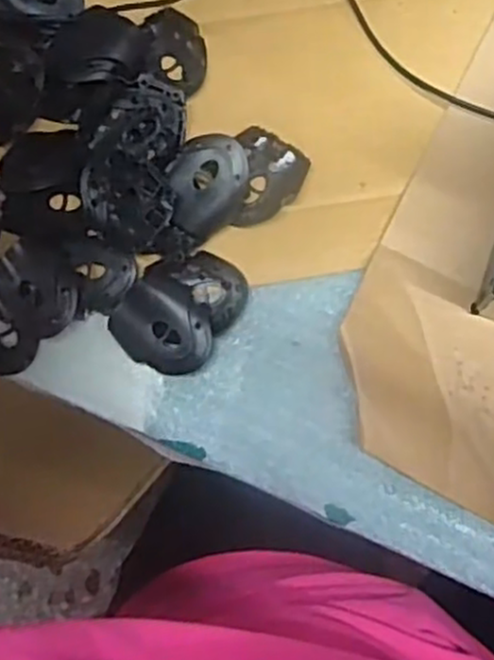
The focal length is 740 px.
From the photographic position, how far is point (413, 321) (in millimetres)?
432

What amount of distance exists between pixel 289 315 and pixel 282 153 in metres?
0.10

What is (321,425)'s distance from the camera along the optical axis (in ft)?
1.43

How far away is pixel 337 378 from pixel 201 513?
0.870 feet

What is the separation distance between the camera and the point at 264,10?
0.47 m

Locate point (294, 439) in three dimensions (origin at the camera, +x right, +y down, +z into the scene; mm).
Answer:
(29, 63, 438)

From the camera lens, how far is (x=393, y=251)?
440 mm

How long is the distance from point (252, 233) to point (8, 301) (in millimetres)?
147

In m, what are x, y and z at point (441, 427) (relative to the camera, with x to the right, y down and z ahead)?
(0.114, 0.057, 0.426)

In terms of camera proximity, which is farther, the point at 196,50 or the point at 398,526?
the point at 196,50

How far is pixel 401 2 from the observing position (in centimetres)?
46.3

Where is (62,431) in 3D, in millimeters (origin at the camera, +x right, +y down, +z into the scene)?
(-135, 74, 583)

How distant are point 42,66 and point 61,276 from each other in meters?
0.13

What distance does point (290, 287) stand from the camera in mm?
454

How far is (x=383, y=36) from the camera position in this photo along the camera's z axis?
1.512ft

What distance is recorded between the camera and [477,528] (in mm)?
421

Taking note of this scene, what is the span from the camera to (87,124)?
0.46 meters

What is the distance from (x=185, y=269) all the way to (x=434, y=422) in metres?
0.18

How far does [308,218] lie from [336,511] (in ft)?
0.57
